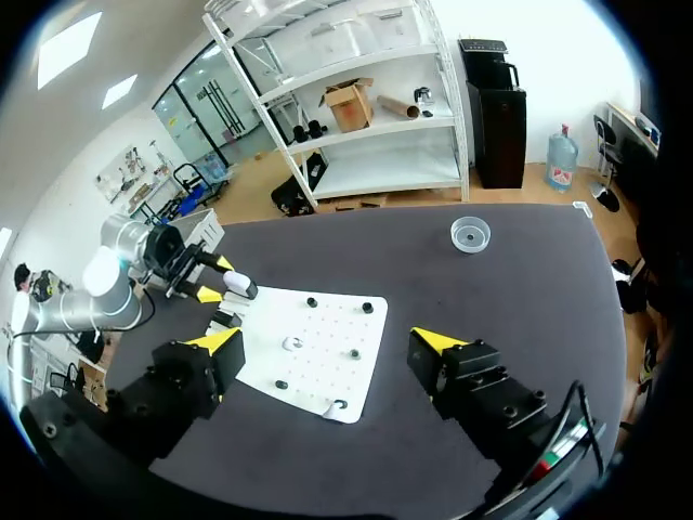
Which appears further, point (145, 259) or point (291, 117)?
point (291, 117)

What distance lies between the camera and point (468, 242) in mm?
292

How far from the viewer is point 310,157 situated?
6.543 ft

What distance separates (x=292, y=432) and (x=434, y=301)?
239 mm

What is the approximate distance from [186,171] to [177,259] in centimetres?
391.7

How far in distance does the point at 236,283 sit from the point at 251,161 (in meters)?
3.744

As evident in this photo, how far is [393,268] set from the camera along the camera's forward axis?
31.7 cm

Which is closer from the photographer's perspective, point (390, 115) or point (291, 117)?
point (390, 115)

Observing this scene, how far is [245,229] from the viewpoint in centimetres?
55.0

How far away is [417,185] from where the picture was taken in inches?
54.17

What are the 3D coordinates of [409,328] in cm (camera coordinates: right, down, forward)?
(9.1, 9.0, 25.2)

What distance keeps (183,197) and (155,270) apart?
12.128 feet

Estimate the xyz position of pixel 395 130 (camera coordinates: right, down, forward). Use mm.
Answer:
(345, -674, 1102)

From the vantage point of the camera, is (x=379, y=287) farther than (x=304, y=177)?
No

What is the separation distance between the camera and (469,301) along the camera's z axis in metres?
0.241

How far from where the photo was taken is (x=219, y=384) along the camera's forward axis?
7.3 centimetres

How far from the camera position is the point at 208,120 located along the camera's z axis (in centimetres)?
298.5
